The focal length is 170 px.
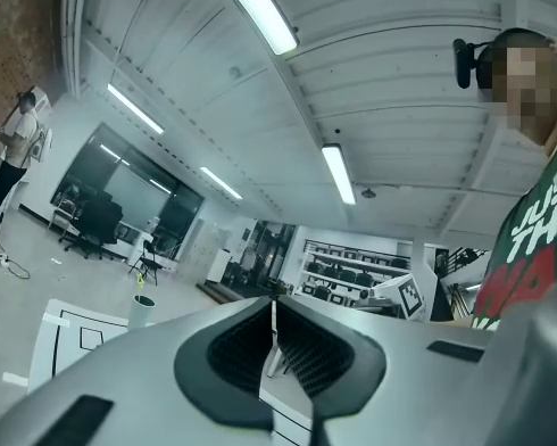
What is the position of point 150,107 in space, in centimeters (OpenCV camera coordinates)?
(-238.9, -216.2, 235.2)

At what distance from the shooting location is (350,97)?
4.665ft

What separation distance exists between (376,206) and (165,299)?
427.1 cm

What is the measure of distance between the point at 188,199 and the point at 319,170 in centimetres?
421.7

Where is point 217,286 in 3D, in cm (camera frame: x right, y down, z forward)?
(-188.9, 200.2, 506.5)

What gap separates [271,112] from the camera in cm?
193.1

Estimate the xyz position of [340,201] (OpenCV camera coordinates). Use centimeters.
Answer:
(116.2, -38.8, 312.2)

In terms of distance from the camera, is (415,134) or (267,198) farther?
(267,198)

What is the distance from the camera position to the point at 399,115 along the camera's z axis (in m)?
1.375

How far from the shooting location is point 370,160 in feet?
6.962

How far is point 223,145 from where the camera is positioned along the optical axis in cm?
291.6

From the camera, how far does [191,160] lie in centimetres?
397.1

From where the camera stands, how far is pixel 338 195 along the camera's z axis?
115.17 inches

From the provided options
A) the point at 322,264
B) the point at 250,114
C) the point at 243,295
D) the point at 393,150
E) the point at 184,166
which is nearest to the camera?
the point at 393,150

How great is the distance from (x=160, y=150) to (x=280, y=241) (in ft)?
14.460

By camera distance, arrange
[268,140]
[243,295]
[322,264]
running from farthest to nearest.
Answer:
[243,295] → [322,264] → [268,140]

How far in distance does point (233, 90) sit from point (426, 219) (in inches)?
151.18

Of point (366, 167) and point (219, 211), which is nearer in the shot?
point (366, 167)

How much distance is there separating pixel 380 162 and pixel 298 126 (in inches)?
46.95

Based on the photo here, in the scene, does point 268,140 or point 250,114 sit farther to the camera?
point 268,140

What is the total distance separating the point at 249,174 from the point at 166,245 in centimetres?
332.4

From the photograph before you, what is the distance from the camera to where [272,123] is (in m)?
2.115

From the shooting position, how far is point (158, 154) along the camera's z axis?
3.839m
